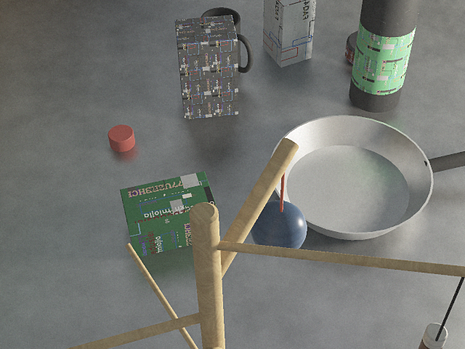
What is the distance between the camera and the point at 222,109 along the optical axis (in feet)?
3.670

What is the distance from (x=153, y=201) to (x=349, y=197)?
0.299 metres

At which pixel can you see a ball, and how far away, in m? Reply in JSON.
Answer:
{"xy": [280, 226], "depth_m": 0.481}

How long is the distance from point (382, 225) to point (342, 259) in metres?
0.616

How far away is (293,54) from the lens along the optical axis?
1.207 meters

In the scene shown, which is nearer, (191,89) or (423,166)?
(423,166)

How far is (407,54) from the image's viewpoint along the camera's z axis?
1.059 meters

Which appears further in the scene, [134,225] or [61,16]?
[61,16]

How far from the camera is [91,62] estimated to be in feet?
4.055

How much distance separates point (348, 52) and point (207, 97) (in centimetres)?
29.5

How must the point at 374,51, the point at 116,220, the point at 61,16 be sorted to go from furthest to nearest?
1. the point at 61,16
2. the point at 374,51
3. the point at 116,220

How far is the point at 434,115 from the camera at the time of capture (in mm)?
1122

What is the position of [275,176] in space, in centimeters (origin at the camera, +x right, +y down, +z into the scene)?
(2.8, 0.1, 43.4)

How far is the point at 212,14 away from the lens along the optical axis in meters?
1.152

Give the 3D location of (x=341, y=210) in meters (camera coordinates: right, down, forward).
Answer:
(0.161, 0.053, 0.979)

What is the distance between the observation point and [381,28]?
39.70 inches

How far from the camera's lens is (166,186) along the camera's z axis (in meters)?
0.921

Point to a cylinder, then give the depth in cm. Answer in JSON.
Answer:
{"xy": [121, 138], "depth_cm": 106.2}

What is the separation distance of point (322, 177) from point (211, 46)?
26.6 centimetres
